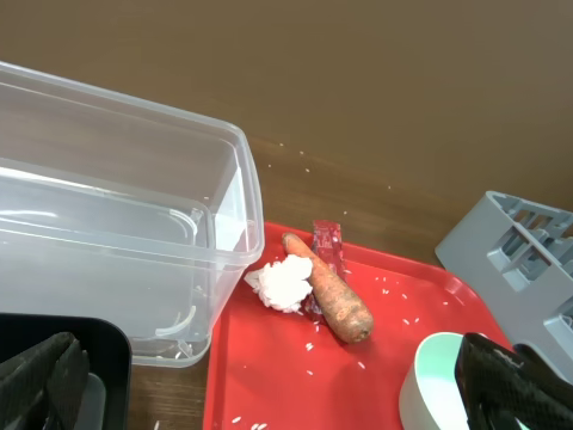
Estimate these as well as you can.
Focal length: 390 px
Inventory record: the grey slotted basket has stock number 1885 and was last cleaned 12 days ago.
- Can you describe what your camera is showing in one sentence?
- A red tray on a wooden surface holds a carrot, a crumpled white tissue, a dark red wrapper and scattered white bits, with a clear container, a black container, a pale green and white container and a grey basket around it.
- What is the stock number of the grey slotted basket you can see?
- The grey slotted basket's stock number is 1885.
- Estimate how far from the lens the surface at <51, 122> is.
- 13 inches
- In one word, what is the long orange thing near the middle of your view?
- Carrot
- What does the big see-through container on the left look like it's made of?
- It looks like clear plastic.
